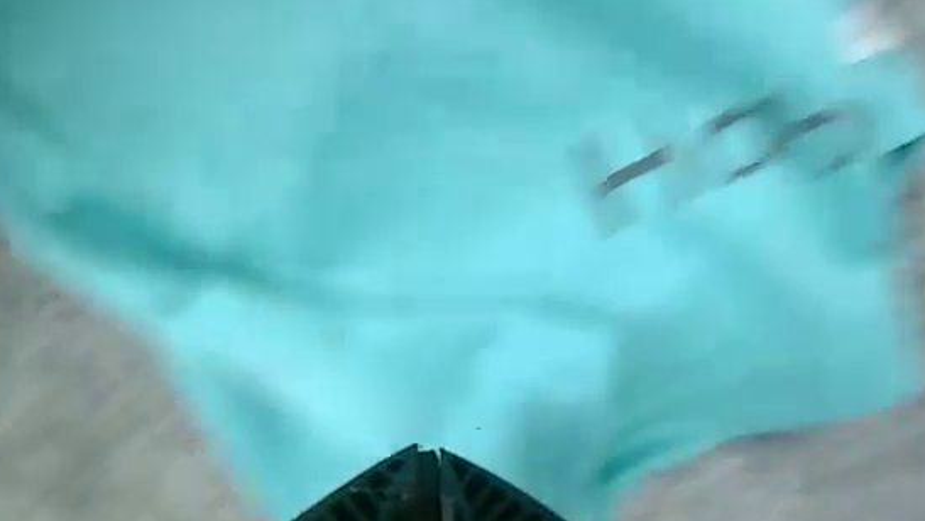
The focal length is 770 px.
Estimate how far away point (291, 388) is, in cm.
18.6
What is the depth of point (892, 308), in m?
0.18
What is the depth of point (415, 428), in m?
0.19
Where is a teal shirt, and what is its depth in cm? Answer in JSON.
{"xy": [465, 222], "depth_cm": 17.1}
